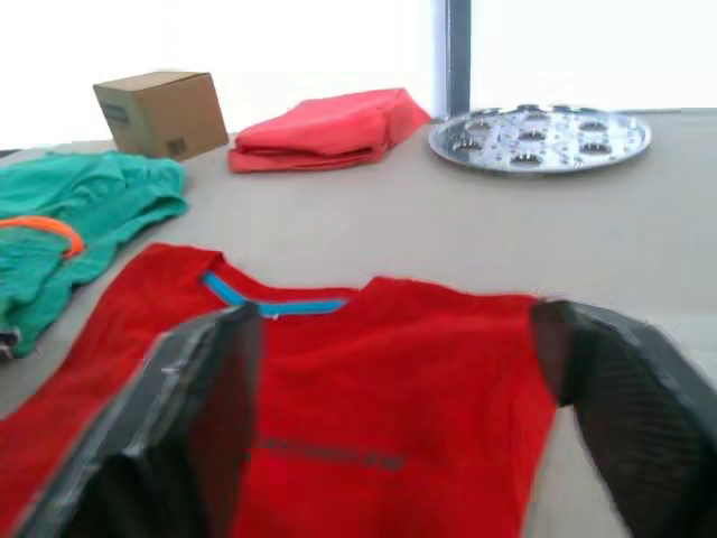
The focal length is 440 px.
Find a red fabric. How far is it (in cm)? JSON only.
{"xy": [342, 131], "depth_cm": 44.1}
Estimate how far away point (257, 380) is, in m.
0.091
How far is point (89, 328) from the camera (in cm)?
24.0
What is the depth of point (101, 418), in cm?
5.9
